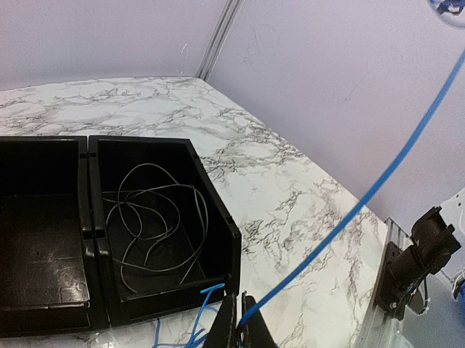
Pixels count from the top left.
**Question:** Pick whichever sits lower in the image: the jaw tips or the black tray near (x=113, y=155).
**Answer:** The jaw tips

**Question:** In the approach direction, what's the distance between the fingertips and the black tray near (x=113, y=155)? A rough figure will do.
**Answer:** 17 centimetres

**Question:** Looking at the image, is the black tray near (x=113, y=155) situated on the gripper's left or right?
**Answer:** Left

